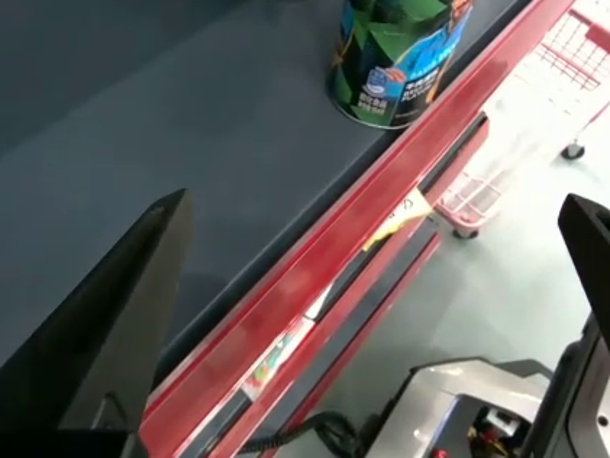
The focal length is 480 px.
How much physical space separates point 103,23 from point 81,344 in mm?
282

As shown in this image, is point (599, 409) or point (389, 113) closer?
point (389, 113)

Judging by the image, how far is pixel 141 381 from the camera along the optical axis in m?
0.095

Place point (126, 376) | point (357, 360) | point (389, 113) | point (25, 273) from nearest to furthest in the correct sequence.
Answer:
point (126, 376) → point (25, 273) → point (389, 113) → point (357, 360)

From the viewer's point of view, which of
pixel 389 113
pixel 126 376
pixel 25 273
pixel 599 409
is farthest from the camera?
pixel 599 409

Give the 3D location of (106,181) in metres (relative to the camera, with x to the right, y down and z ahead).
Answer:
(-0.102, -0.024, 0.254)

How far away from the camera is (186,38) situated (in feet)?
1.005

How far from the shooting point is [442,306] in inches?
49.04

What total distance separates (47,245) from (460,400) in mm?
894

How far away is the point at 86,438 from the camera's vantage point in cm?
6.8

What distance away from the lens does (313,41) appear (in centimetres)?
31.2

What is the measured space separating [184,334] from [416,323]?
1.076 metres

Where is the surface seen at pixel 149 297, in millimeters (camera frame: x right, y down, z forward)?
(-31, 14, 99)

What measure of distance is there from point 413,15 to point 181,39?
157 mm

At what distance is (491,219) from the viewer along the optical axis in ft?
4.530

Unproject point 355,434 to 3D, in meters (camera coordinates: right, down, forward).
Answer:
(0.115, 0.461, 1.055)

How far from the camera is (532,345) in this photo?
1.235m

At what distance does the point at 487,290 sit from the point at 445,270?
5.15 inches

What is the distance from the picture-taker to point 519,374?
974 millimetres

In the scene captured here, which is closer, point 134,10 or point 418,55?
point 418,55

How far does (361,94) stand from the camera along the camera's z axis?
10.53 inches

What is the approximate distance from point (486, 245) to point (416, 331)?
1.138 feet

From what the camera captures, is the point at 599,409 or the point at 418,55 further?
the point at 599,409
